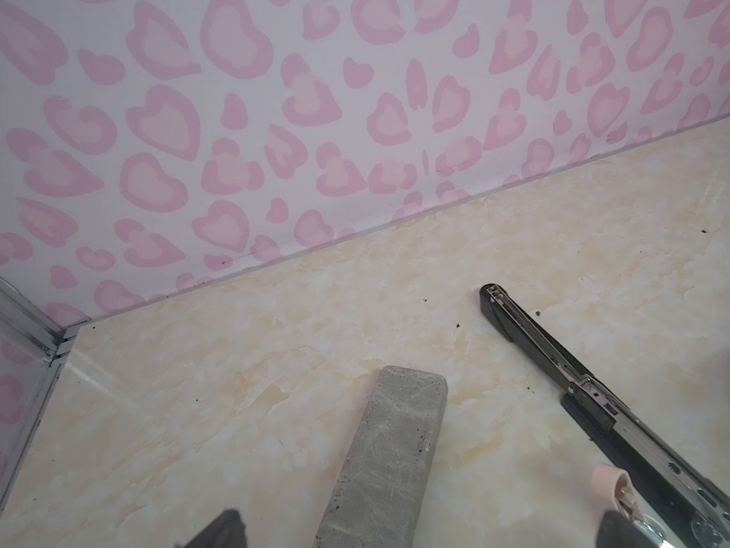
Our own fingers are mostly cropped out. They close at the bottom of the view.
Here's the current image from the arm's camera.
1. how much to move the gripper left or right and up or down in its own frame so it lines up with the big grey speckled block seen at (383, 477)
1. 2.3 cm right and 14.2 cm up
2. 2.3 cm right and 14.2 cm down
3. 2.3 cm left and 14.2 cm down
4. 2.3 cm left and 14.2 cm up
3
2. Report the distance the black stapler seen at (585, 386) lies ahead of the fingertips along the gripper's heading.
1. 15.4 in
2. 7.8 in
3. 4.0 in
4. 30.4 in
2
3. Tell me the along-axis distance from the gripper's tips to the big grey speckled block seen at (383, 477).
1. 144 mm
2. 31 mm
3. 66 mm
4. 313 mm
1
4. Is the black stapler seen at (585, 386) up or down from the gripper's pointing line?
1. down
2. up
1
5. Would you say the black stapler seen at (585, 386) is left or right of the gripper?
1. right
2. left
1
